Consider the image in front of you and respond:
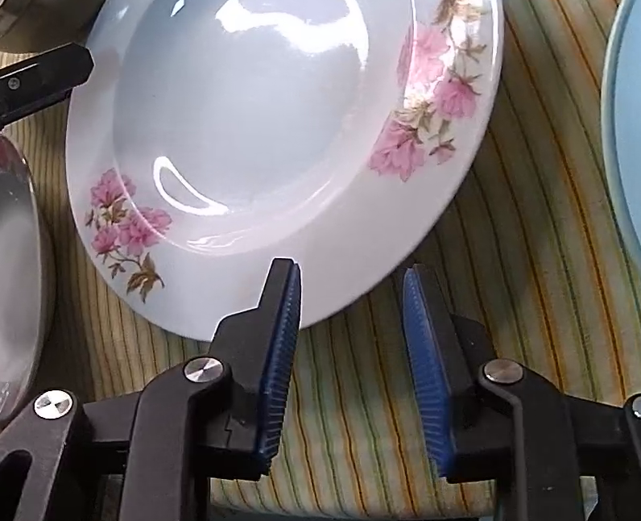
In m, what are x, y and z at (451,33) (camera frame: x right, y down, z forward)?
(0.038, -0.064, 0.129)

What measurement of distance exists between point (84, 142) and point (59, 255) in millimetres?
80

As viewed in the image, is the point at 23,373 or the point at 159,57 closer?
the point at 159,57

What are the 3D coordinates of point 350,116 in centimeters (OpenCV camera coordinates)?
(1.0, -4.8, 16.2)

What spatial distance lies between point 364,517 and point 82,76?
208 mm

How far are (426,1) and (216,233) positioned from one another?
0.358 feet

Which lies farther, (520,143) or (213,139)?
(213,139)

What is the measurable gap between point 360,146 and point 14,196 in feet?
0.78

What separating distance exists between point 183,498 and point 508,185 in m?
0.12

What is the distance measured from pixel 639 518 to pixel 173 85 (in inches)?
8.74

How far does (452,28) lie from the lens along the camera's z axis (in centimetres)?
12.9

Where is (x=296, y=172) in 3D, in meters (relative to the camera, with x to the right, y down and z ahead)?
(-0.008, -0.031, 0.174)

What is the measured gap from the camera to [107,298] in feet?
0.76

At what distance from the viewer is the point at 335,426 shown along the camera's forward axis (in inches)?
6.66

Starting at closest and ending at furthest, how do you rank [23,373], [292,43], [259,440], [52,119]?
[259,440] → [292,43] → [23,373] → [52,119]

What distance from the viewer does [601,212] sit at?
129 millimetres

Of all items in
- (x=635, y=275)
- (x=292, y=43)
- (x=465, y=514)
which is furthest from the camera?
(x=292, y=43)

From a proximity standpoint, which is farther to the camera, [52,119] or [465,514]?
[52,119]

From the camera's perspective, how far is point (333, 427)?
16.9cm

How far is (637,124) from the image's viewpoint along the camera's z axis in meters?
0.08

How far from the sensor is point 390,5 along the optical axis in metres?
0.15

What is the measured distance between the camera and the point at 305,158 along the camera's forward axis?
0.17 metres

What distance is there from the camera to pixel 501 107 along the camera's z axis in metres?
0.14
